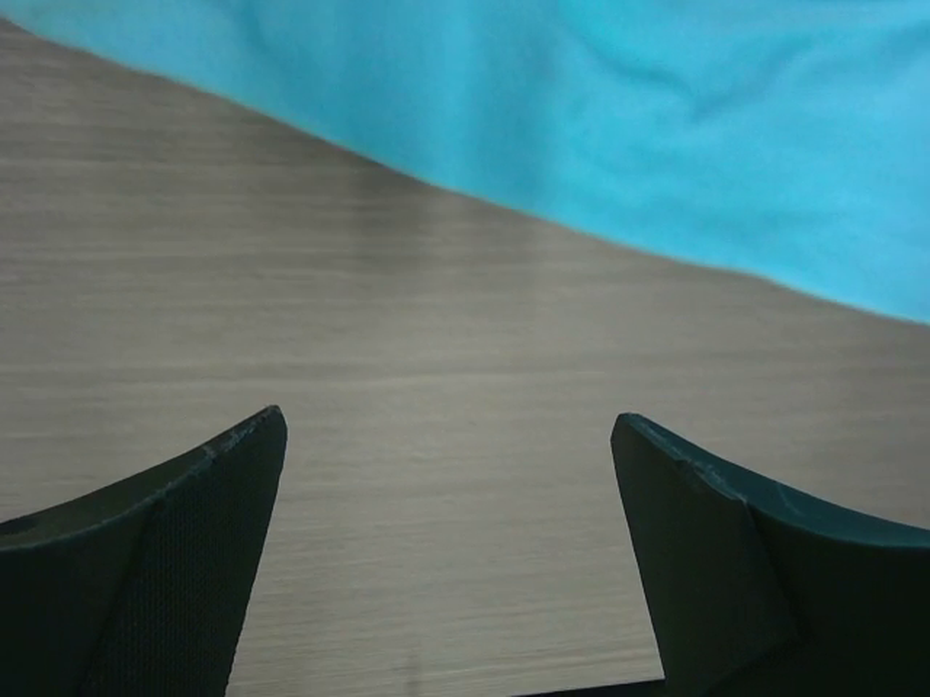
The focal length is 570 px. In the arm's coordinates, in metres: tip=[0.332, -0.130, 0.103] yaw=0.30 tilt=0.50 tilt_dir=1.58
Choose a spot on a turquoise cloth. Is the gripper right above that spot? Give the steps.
Turquoise cloth: at (747, 137)
Where the gripper would land: (420, 312)
Offset right in the picture ~ 0.126 m
Offset up in the picture ~ 0.068 m
Picture right, in the arm's axes = (cos(yaw), sin(yaw)) = (cos(0.30), sin(0.30)) = (0.955, 0.296)
Picture up, in the arm's axes = (-sin(yaw), cos(yaw)) = (-0.296, 0.955)
Move = offset right * picture right + offset up * picture up = 0.126 * (0.955, 0.296) + 0.068 * (-0.296, 0.955) = (0.100, 0.102) m
New position = tip + move = (0.332, -0.130) + (0.100, 0.102) = (0.432, -0.028) m
Length of the move = sqrt(0.100**2 + 0.102**2) = 0.143 m
Lined up (within 0.02 m)? 0.143 >= 0.02, so no
